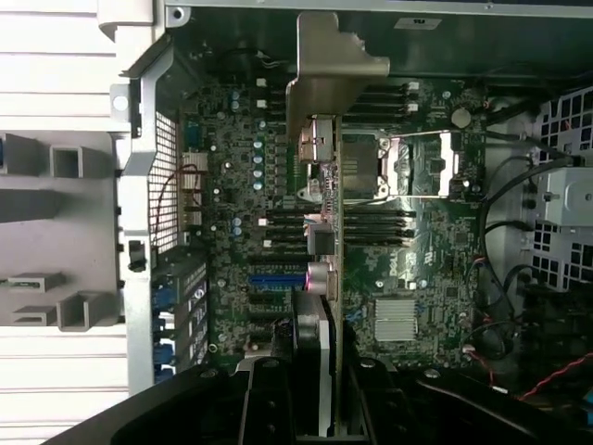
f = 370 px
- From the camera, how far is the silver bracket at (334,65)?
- About 10.1 cm
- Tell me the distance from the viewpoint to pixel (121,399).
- About 40.4 cm
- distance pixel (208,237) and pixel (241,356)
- About 13.1 cm
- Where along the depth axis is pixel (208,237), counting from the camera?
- About 37.3 cm
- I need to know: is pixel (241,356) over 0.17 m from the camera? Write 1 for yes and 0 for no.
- 1
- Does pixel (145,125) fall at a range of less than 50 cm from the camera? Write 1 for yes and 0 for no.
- 1
